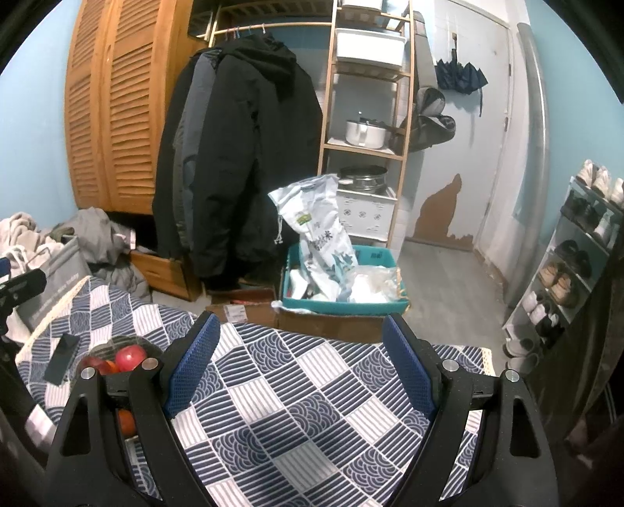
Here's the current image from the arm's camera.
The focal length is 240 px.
Prompt: Which one is closer to the lens, the spot at <477, 128> or the spot at <260, 183>, in this image?
Response: The spot at <260, 183>

Prompt: The wooden shelf seen at <364, 150> or the gray floor seen at <449, 281>: which one is farther away from the camera?
Response: The gray floor

Prompt: For this image, determine the depth of the spot at <416, 321>.
Response: ~41.0 inches

Prompt: Would the spot at <462, 129> be more than 110 inches from the camera in this shot?
Response: No

